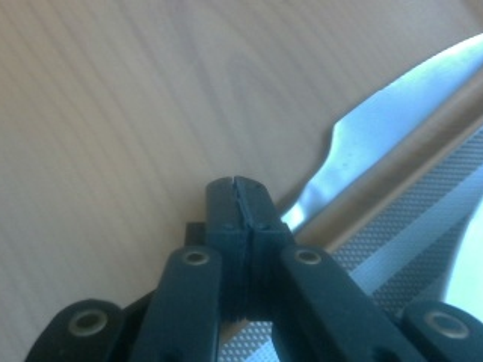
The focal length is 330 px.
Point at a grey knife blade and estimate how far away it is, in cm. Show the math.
Position in the image: (384, 118)
Edge pixels: (371, 96), (405, 134)
Span in the image = sqrt((405 - 371)**2 + (134 - 96)**2) = 51 px
True span ~ 2.0 cm
Depth = focal length * true span / span in the image = 330 * 2.0 / 51 = 12.9 cm
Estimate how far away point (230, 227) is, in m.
0.076
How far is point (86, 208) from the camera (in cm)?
11.2
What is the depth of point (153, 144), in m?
0.117
